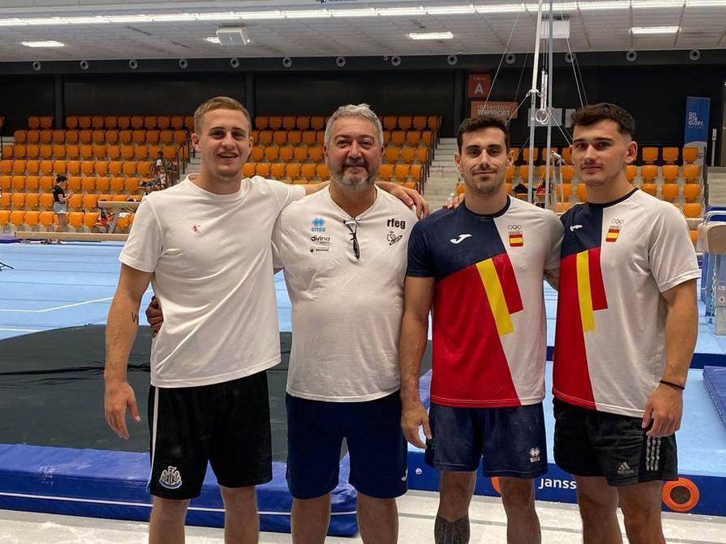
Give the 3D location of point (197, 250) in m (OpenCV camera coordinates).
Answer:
(-0.54, -0.07, 2.59)

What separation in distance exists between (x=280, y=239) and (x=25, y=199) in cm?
2068

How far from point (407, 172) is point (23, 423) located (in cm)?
1557

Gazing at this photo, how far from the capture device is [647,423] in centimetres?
231

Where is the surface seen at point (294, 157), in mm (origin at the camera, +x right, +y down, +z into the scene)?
(-1856, -3097, 21175)

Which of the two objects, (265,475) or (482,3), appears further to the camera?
(482,3)

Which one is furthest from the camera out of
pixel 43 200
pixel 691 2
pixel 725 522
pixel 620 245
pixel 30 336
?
pixel 43 200

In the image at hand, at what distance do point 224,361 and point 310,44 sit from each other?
18542 millimetres

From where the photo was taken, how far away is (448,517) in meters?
2.57

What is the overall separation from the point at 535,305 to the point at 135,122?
23505mm

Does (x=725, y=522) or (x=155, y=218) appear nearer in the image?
(x=155, y=218)

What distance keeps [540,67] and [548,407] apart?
18.2m

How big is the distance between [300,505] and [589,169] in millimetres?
1474

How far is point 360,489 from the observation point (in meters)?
2.63

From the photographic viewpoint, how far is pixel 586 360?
95.6 inches

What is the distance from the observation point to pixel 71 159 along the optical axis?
2327 centimetres

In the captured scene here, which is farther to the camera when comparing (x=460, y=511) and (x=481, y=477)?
(x=481, y=477)

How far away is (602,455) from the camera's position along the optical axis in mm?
2398

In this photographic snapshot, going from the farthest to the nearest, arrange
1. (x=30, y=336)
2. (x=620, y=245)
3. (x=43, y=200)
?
(x=43, y=200)
(x=30, y=336)
(x=620, y=245)

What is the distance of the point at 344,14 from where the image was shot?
16.5 metres

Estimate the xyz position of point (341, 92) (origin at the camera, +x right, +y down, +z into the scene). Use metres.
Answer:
(-0.62, -5.31, 23.04)

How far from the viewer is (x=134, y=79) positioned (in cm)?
2482

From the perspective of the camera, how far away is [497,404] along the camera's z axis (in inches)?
97.5
